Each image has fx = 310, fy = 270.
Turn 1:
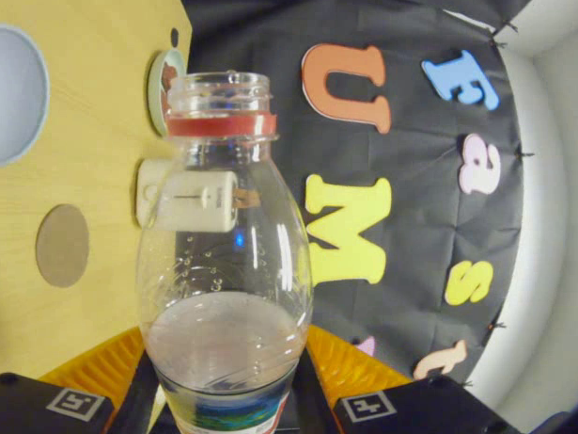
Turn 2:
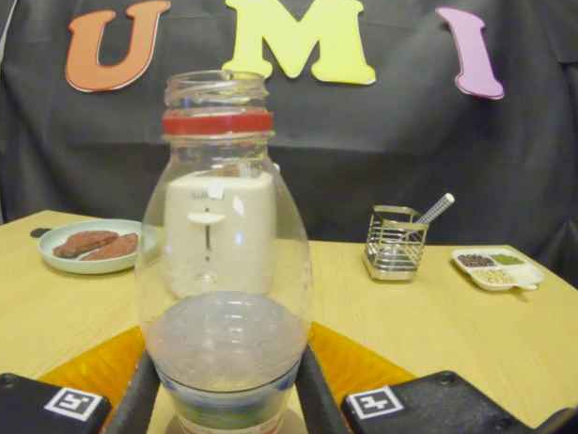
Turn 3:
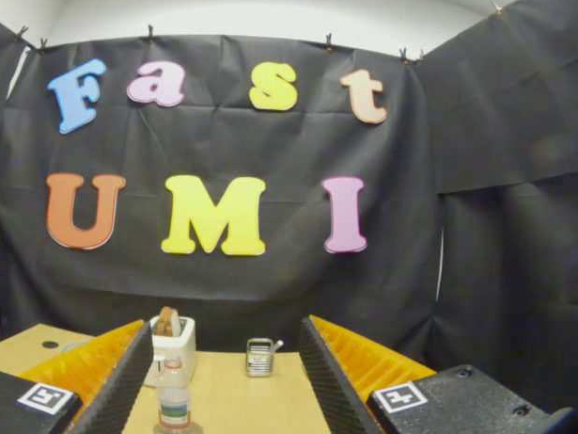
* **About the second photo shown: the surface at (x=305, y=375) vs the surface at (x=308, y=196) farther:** The surface at (x=308, y=196)
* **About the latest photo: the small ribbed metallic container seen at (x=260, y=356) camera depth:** 75.8 cm
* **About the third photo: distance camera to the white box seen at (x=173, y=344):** 60.9 cm
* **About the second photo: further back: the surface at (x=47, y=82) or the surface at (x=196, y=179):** The surface at (x=47, y=82)
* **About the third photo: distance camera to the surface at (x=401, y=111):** 118.2 cm
